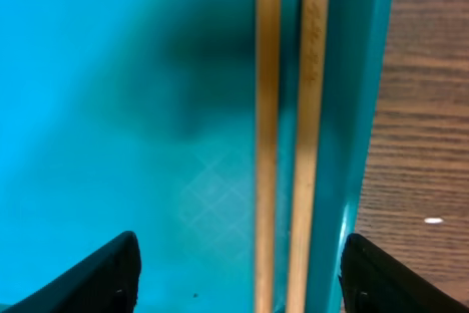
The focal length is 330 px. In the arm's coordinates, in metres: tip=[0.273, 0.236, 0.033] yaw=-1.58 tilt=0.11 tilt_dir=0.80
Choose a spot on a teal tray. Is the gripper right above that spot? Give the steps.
Teal tray: pixel (87, 46)
Spot straight below the gripper: (247, 187)
Error right in the picture ≈ -0.059 m
Error up in the picture ≈ 0.053 m
Picture right, in the arm's axes = (cos(yaw), sin(yaw)) = (cos(-1.58), sin(-1.58)) = (-0.009, -1.000)
Picture up, in the arm's axes = (-sin(yaw), cos(yaw)) = (1.000, -0.009)
Move = error right × picture right + error up × picture up = -0.059 × (-0.009, -1.000) + 0.053 × (1.000, -0.009) = (0.054, 0.059) m
New position = tip + move = (0.273, 0.236) + (0.054, 0.059) = (0.327, 0.295) m
Distance to move = √(0.054² + 0.059²) = 0.080 m
Lined up (within 0.02 m)? 0.080 ≥ 0.02, so no
